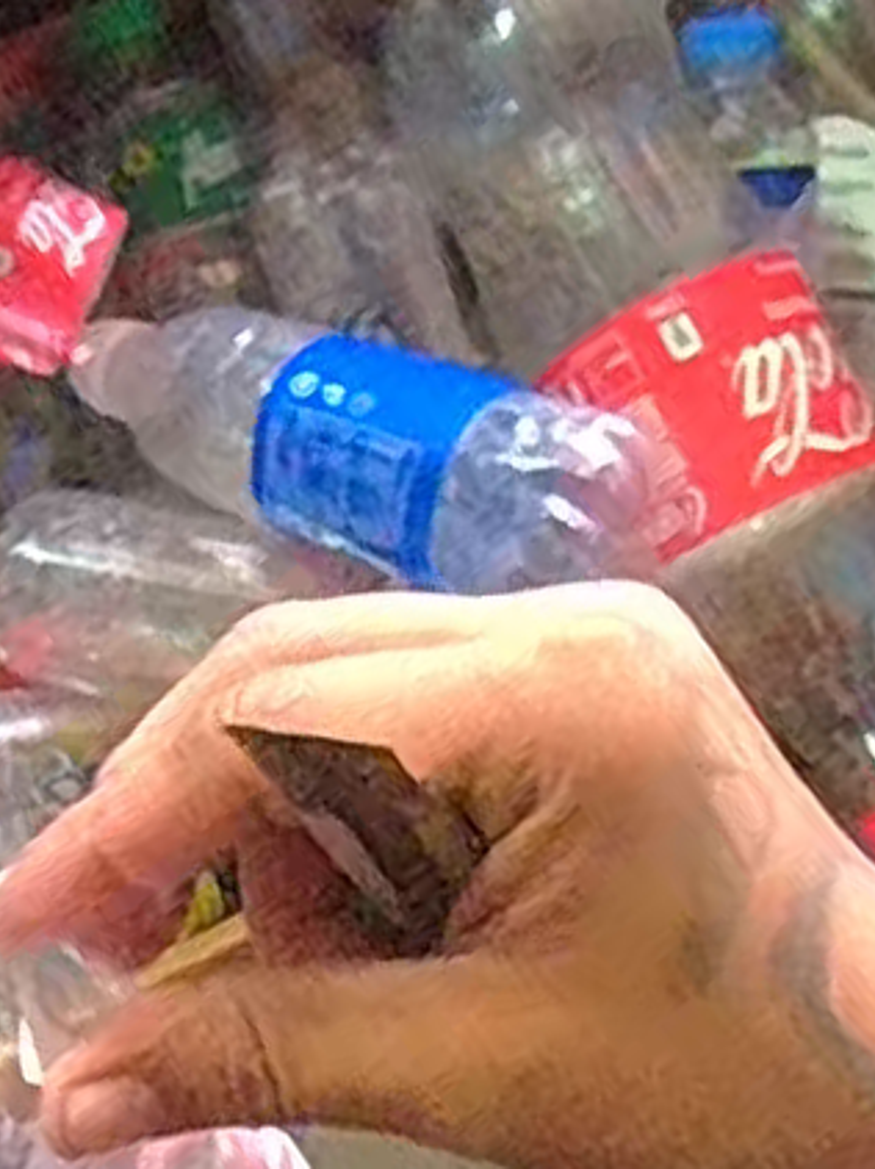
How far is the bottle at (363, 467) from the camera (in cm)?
53.6
